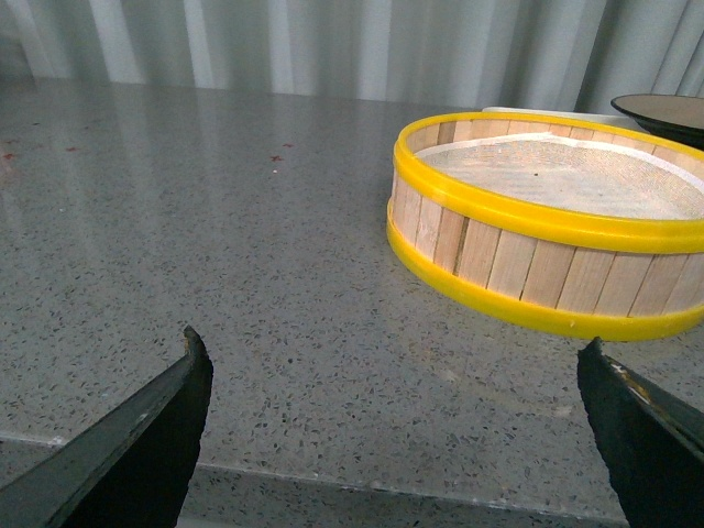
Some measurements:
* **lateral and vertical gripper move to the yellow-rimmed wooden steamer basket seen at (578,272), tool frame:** Right: 10cm and down: 4cm
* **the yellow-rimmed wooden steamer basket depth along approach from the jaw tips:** 10cm
